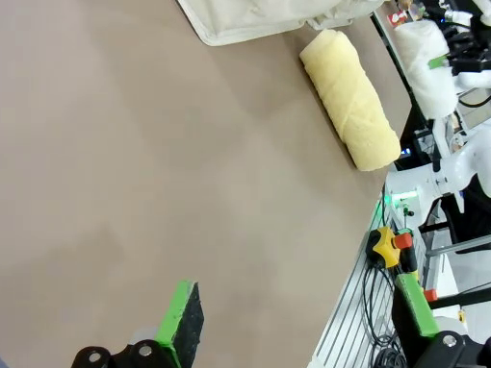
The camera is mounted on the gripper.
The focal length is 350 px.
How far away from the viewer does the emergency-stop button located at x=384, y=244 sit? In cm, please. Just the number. 81.6
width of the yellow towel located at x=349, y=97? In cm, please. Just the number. 8.2
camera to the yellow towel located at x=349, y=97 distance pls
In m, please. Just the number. 0.489
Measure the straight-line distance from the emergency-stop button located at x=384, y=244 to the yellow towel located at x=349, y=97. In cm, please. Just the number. 44.4
